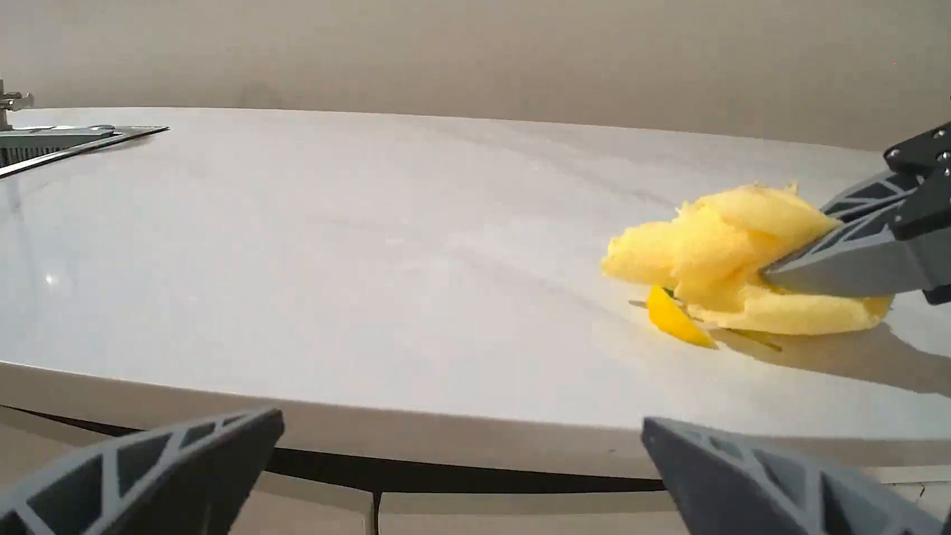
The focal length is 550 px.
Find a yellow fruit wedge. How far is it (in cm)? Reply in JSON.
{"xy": [670, 322], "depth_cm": 22.8}
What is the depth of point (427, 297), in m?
0.252
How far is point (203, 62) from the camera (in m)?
1.035
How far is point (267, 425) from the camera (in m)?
0.102
